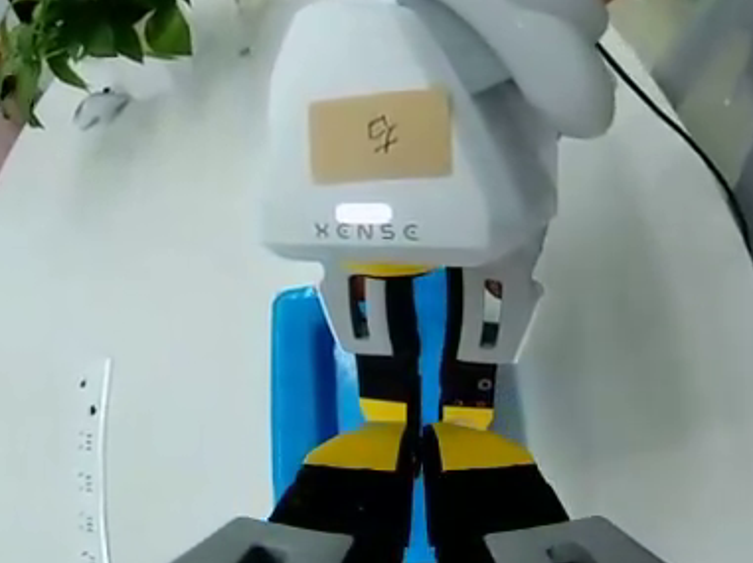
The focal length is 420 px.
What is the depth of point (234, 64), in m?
0.503
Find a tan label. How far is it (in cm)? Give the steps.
Location: (392, 135)
Opposite edges: (311, 141), (449, 132)
Apparent size = sqrt((449 - 311)^2 + (141 - 132)^2) = 138 px
Actual size ≈ 2.5 cm
Depth = focal length * actual size / apparent size = 420 * 2.5 / 138 = 7.6 cm
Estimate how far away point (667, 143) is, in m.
0.329
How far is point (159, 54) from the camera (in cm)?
40.5
